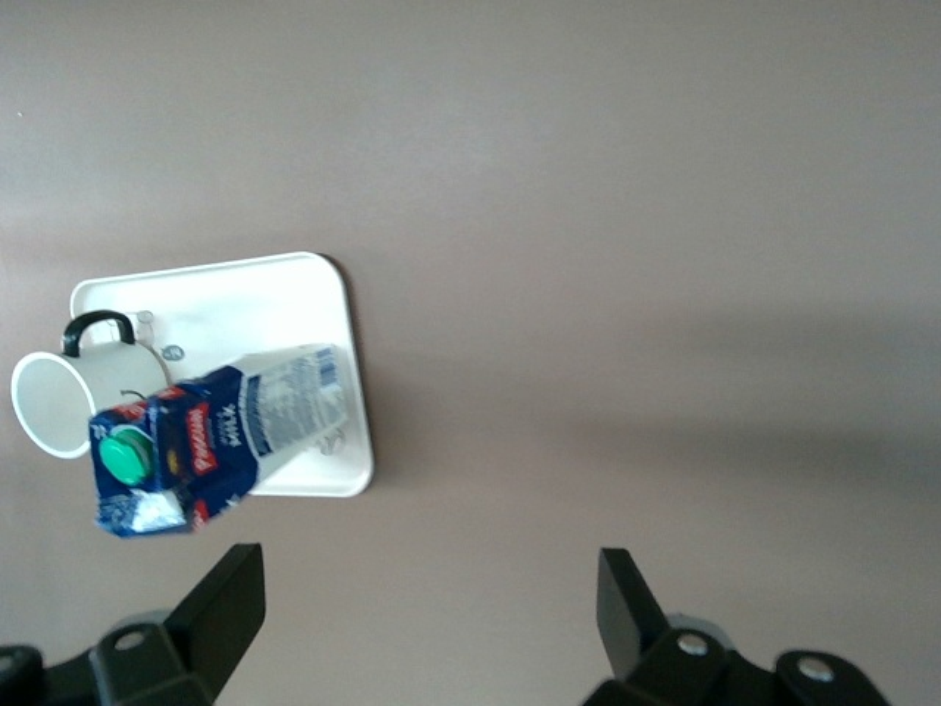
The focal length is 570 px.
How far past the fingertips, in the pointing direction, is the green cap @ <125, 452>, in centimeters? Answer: About 16.0 cm.
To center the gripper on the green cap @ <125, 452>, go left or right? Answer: Left.
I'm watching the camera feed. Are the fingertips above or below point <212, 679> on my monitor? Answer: Above.
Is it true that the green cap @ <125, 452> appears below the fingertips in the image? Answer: No.
